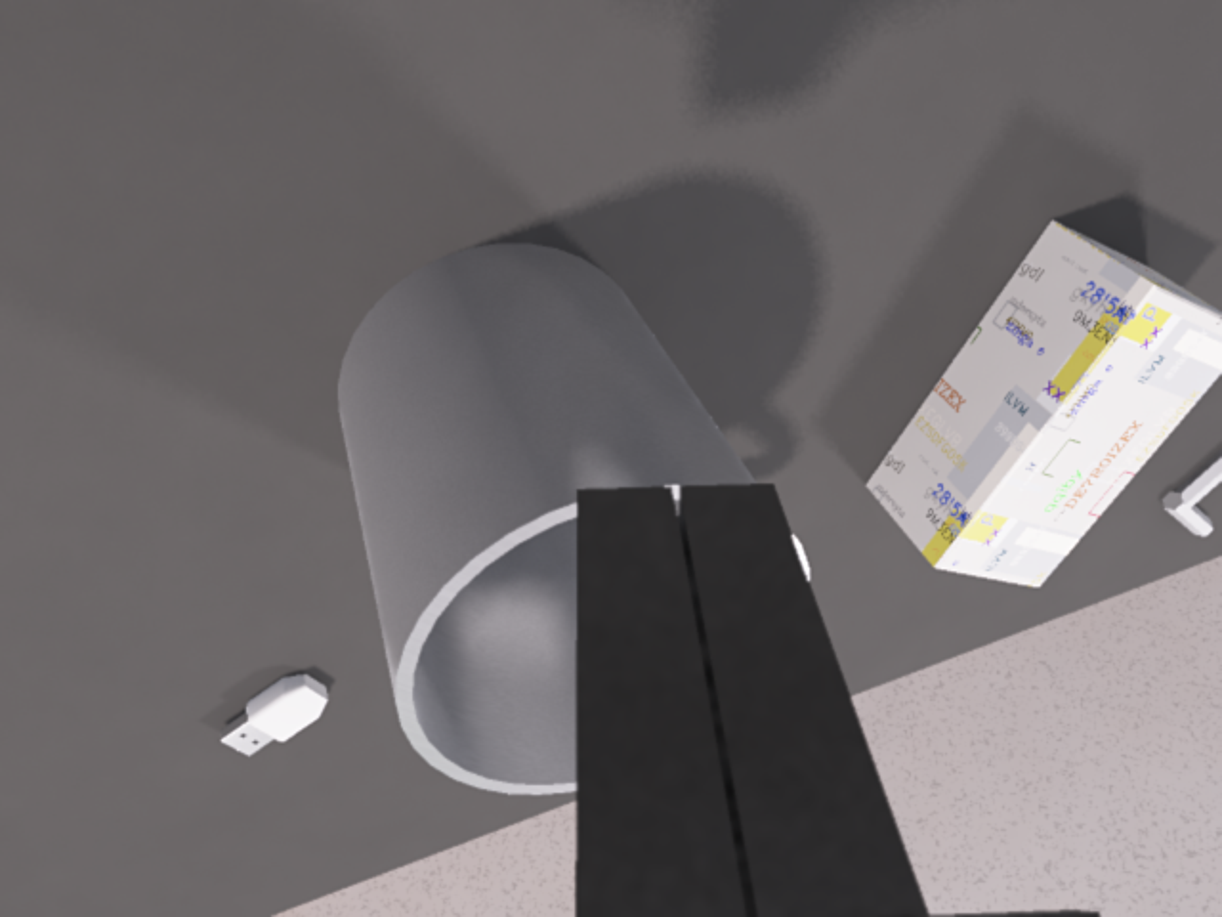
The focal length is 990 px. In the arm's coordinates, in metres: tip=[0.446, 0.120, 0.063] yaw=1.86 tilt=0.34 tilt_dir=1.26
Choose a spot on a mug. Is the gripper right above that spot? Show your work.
Mug: at (493, 465)
Going straight down, the gripper lands at: (467, 173)
Gap right in the picture: about -0.015 m (measured in the arm's xy plane; from this camera angle, the point appears right of the landing spot)
Gap up in the picture: about -0.021 m
Picture right, in the arm's axes = (cos(yaw), sin(yaw)) = (cos(1.86), sin(1.86)) = (-0.285, 0.958)
Picture up, in the arm's axes = (-sin(yaw), cos(yaw)) = (-0.958, -0.285)
Move = gap right * picture right + gap up * picture up = -0.015 * (-0.285, 0.958) + (-0.021) * (-0.958, -0.285) = (0.024, -0.008) m
Goal = tip + move = (0.446, 0.120) + (0.024, -0.008) = (0.470, 0.112) m
Length of the move = sqrt(0.024^2 + (-0.008)^2) = 0.025 m
Lined up (within 0.02 m)? 0.025 >= 0.02, so no
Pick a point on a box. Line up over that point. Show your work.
Box: at (1049, 409)
Going straight down, the gripper lands at: (467, 173)
Gap right in the picture: about 0.150 m
Gap up in the picture: about -0.074 m
Picture right, in the arm's axes = (cos(yaw), sin(yaw)) = (cos(1.86), sin(1.86)) = (-0.285, 0.958)
Picture up, in the arm's axes = (-sin(yaw), cos(yaw)) = (-0.958, -0.285)
Move = gap right * picture right + gap up * picture up = 0.150 * (-0.285, 0.958) + (-0.074) * (-0.958, -0.285) = (0.028, 0.165) m
Goal = tip + move = (0.446, 0.120) + (0.028, 0.165) = (0.474, 0.285) m
Length of the move = sqrt(0.028^2 + 0.165^2) = 0.167 m
Lined up already (within 0.02 m)? 0.167 >= 0.02, so no
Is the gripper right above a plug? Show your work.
Plug: at (275, 713)
Going straight down, the gripper lands at: (467, 173)
Gap right in the picture: about -0.076 m
Gap up in the picture: about -0.155 m
Picture right, in the arm's axes = (cos(yaw), sin(yaw)) = (cos(1.86), sin(1.86)) = (-0.285, 0.958)
Picture up, in the arm's axes = (-sin(yaw), cos(yaw)) = (-0.958, -0.285)
Move = gap right * picture right + gap up * picture up = -0.076 * (-0.285, 0.958) + (-0.155) * (-0.958, -0.285) = (0.170, -0.029) m
Goal = tip + move = (0.446, 0.120) + (0.170, -0.029) = (0.616, 0.091) m
Length of the move = sqrt(0.170^2 + (-0.029)^2) = 0.172 m
Lined up (within 0.02 m)? 0.172 >= 0.02, so no
